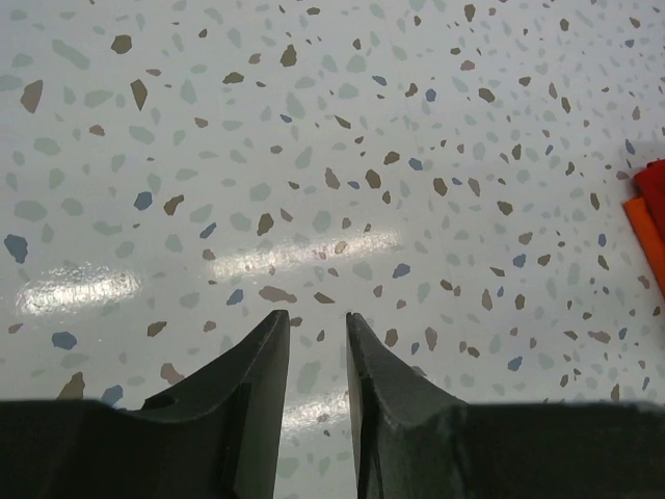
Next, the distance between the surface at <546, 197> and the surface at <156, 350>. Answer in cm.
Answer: Estimated: 40.9cm.
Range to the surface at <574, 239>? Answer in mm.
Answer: Somewhere near 439mm.
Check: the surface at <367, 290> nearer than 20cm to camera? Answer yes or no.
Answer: No.
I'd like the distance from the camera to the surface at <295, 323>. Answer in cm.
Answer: I'd say 33.1cm.
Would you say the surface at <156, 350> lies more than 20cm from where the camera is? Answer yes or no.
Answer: Yes.
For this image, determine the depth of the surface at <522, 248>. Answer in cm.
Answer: Somewhere near 41.5cm.
